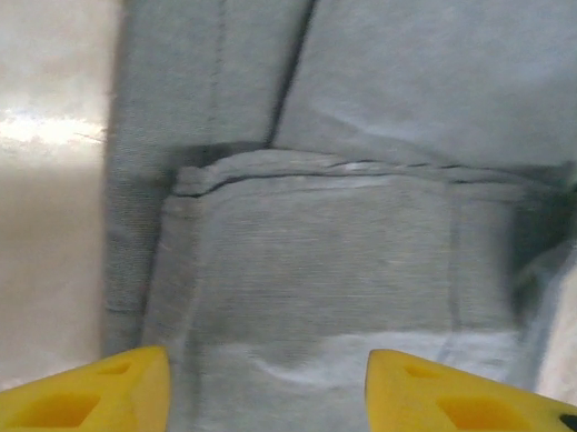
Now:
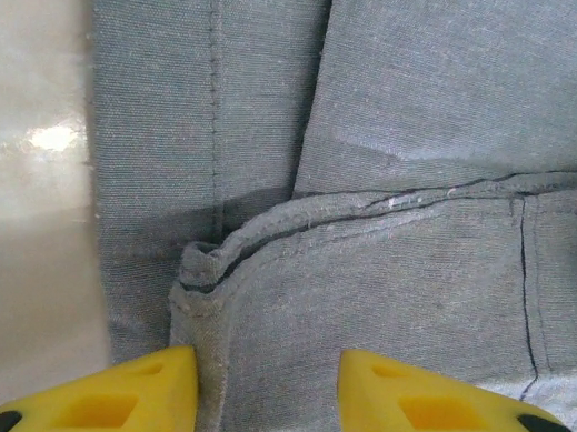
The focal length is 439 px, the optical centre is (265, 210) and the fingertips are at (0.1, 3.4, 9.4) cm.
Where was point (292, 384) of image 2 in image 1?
[255, 308]
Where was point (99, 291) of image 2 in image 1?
[104, 203]
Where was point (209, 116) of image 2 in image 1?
[213, 70]
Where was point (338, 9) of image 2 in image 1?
[322, 3]
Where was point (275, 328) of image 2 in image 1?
[245, 256]
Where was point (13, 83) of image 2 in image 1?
[63, 17]
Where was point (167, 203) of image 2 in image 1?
[170, 135]
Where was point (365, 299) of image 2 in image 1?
[322, 246]
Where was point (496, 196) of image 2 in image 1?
[436, 179]
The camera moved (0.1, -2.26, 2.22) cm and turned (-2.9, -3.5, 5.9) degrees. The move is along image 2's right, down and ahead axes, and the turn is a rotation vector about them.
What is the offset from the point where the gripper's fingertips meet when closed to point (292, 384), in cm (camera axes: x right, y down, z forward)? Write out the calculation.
Match in image 1: (255, 308)
Lens distortion: small
Without the rotation = (255, 308) rotated by (2.9, 3.5, -5.9) degrees = (291, 284)
Disparity in y = 284 - 384 = -100 px
Pixels from centre = 284 - 210 = 74 px
Depth = (focal length × move down - pixels from centre × move ahead) / disparity = (439 × (-2.26) - 74 × 2.22) / (-100) = (-992.14 - 164.28) / (-100) = -1156.42 / (-100) = 11.6 cm
Right of the camera = (x - centre x) × depth / focal length = (292 - 265) × 11.6 / 439 = 0.7 cm
Down from the camera = (y - centre y) × depth / focal length = (384 - 210) × 11.6 / 439 = 4.6 cm
Offset = (right, down, depth) - fingertips = (0.7, 4.6, 11.6) - (0.1, 3.4, 9.4) = (0.6, 1.2, 2.2) cm
Between the fingers? no
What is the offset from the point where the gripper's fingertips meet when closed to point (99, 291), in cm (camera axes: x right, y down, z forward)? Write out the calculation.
Match in image 1: (104, 203)
Lens distortion: small
Without the rotation = (104, 203) rotated by (2.9, 3.5, -5.9) degrees = (133, 196)
Disparity in y = 196 - 291 = -95 px
Pixels from centre = 196 - 210 = -14 px
Depth = (focal length × move down - pixels from centre × move ahead) / disparity = (439 × (-2.26) - (-14) × 2.22) / (-95) = (-992.14 - (-31.08)) / (-95) = -961.06 / (-95) = 10.1 cm
Right of the camera = (x - centre x) × depth / focal length = (99 - 265) × 10.1 / 439 = -3.8 cm
Down from the camera = (y - centre y) × depth / focal length = (291 - 210) × 10.1 / 439 = 1.9 cm
Offset = (right, down, depth) - fingertips = (-3.8, 1.9, 10.1) - (0.1, 3.4, 9.4) = (-3.9, -1.5, 0.7) cm
Between the fingers? maybe
